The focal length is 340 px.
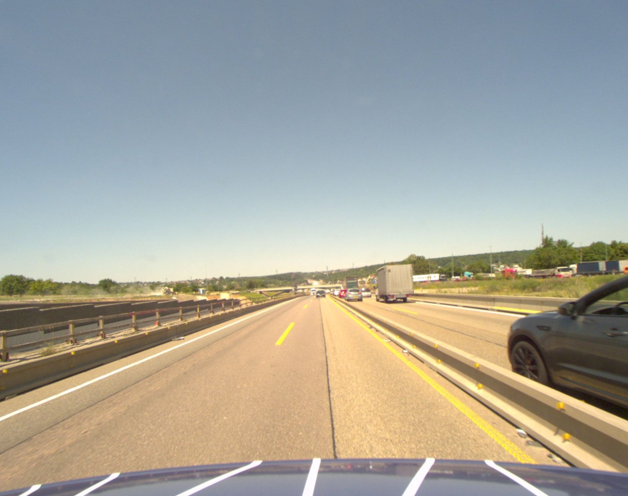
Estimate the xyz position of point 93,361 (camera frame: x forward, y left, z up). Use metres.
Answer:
(7.47, 5.05, -2.60)

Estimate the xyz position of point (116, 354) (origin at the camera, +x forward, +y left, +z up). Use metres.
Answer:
(8.33, 5.03, -2.74)

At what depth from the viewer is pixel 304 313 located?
21326 millimetres

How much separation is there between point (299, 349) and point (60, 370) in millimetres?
5217

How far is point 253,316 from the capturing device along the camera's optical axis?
21572 millimetres

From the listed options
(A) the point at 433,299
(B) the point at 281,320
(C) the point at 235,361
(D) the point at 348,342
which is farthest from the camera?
(A) the point at 433,299

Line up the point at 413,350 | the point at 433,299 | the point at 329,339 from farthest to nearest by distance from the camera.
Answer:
the point at 433,299
the point at 329,339
the point at 413,350

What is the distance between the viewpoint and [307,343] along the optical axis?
973 centimetres

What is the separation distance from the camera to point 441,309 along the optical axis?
20.5 metres

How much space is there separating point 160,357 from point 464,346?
26.6 feet

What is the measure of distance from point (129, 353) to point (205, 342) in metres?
2.50

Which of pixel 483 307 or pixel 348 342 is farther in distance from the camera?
pixel 483 307

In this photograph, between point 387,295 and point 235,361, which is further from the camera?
point 387,295

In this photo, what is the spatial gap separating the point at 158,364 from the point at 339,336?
556 cm

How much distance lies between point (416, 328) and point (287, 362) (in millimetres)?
6789

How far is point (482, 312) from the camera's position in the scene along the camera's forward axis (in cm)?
1710

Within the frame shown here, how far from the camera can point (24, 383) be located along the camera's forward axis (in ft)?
18.7

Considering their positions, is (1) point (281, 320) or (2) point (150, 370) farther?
(1) point (281, 320)

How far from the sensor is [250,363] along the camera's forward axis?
7.34 meters

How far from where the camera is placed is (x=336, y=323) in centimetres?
1485

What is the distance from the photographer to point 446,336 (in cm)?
1018

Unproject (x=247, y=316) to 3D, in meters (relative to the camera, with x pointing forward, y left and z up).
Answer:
(21.90, 4.34, -4.57)

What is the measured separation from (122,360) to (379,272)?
25.7 m
